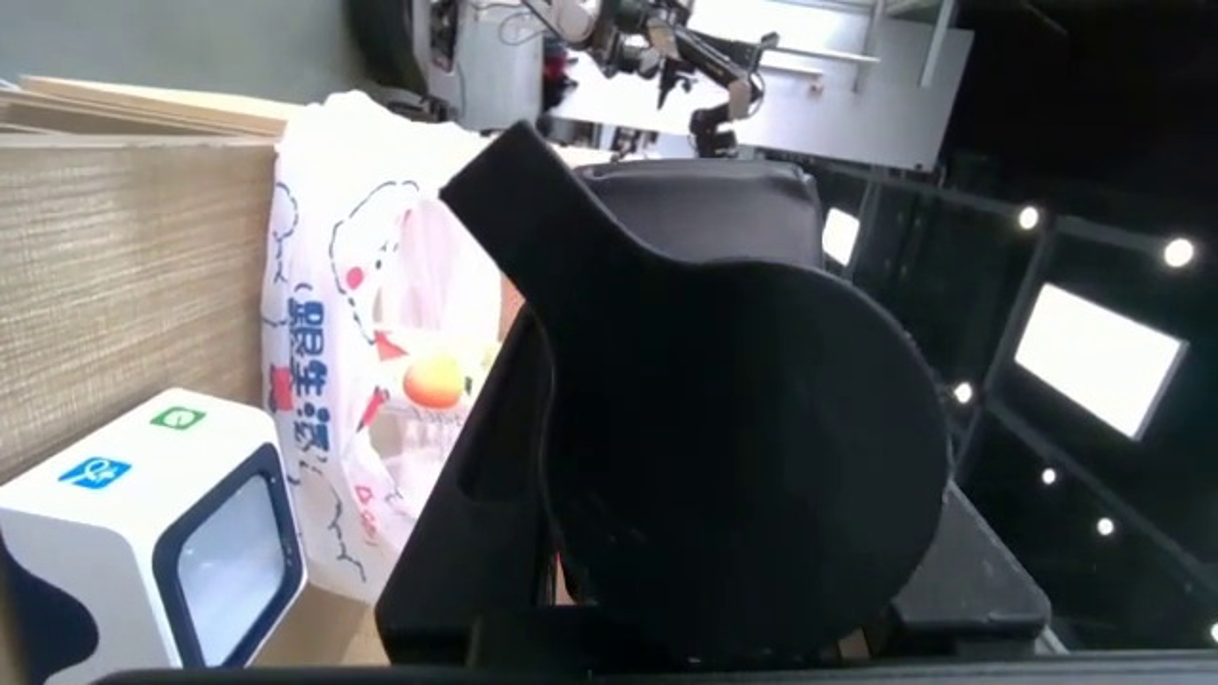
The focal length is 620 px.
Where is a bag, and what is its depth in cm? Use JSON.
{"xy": [370, 274], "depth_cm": 35.6}
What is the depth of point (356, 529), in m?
0.40
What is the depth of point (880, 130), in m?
4.83
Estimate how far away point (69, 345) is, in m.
0.24
